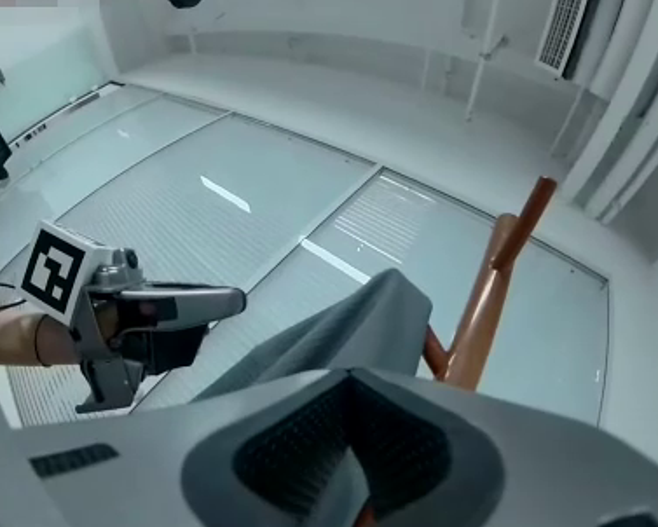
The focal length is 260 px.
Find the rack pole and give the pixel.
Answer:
[489,280]

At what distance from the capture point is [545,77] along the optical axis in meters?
0.970

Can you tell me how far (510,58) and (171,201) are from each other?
74.34 inches

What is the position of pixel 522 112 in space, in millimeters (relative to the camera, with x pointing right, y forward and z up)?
(1200, 1237, 928)

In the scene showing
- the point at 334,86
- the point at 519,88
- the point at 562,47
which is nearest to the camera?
the point at 562,47

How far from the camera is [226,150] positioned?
1.206 metres

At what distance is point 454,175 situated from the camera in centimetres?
102.9

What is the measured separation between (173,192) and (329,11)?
1.735 meters

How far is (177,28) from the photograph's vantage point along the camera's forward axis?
2455 millimetres

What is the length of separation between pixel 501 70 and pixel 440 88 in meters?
0.453

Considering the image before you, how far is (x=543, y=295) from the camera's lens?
2.358 feet

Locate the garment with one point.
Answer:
(351, 320)

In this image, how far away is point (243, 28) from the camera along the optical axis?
197.4cm

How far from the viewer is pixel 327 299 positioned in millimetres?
743

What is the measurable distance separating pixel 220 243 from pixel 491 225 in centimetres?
98.7

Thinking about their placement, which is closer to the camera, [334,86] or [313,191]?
[313,191]

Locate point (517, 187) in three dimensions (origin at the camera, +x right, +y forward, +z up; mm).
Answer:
(836, 976, 328)

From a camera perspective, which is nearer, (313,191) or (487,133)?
(313,191)

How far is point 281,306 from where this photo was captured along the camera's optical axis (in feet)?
2.418
